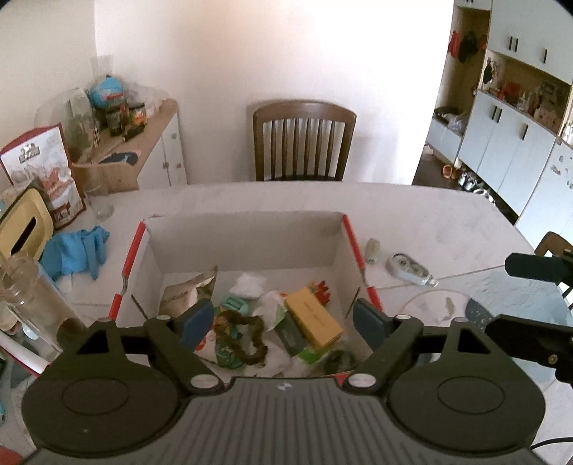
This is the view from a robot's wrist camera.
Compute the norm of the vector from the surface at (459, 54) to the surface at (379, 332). 3.42 m
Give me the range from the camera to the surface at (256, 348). 0.28 m
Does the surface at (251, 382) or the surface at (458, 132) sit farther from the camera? The surface at (458, 132)
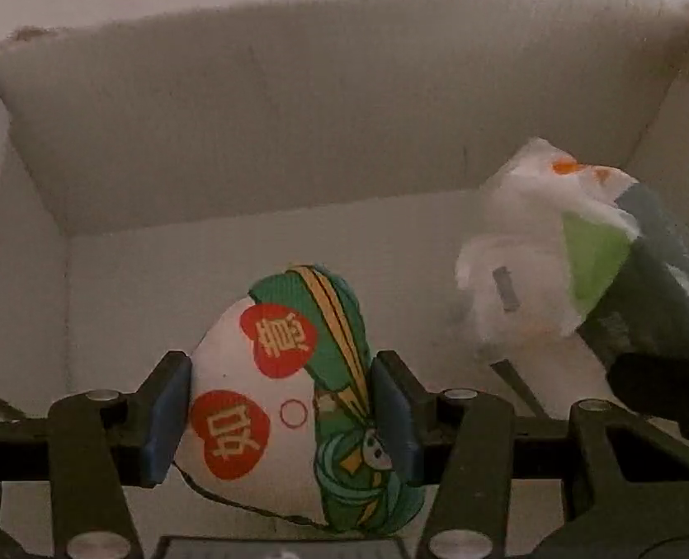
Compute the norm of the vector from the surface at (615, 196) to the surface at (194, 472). 0.13 m
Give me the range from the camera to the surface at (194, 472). 0.14 m
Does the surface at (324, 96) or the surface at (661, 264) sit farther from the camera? The surface at (324, 96)
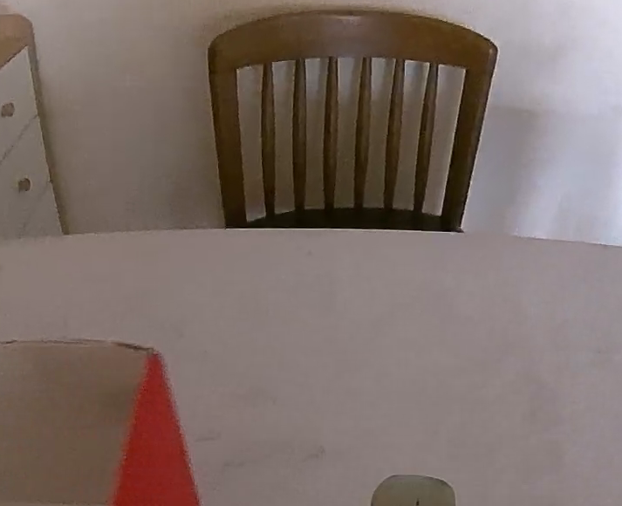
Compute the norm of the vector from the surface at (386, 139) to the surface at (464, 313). 0.72 m
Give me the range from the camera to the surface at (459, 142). 1.07 m
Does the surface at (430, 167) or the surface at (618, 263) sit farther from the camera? The surface at (430, 167)
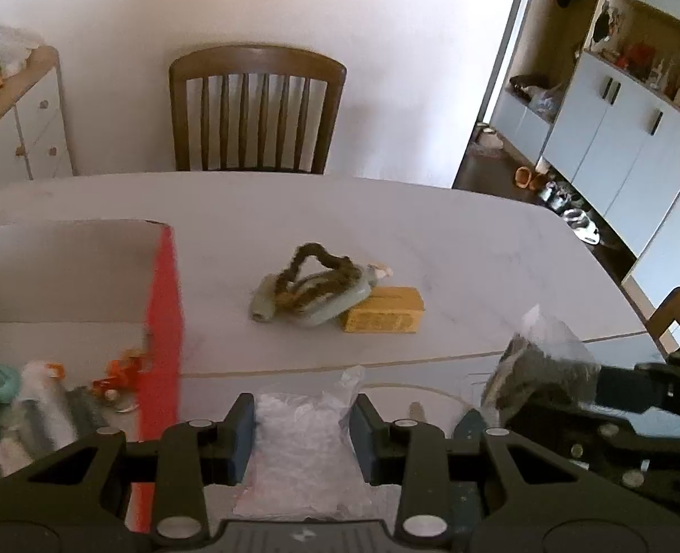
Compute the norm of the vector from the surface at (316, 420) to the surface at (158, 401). 0.13 m
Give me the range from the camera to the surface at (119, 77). 0.93 m
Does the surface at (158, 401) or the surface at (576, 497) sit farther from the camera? The surface at (158, 401)
